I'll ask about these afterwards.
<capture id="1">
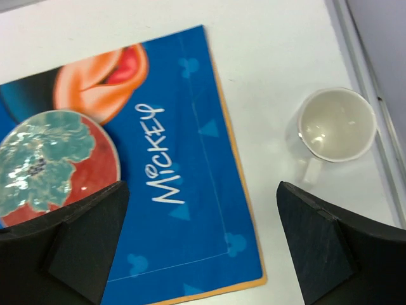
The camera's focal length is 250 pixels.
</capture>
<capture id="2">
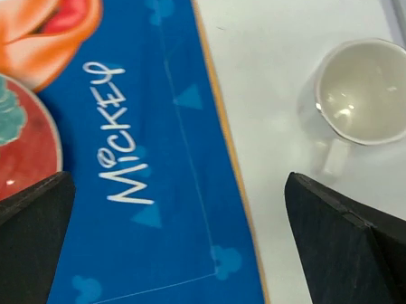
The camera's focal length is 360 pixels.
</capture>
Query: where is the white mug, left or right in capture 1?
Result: right
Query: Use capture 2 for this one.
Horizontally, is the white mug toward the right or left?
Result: right
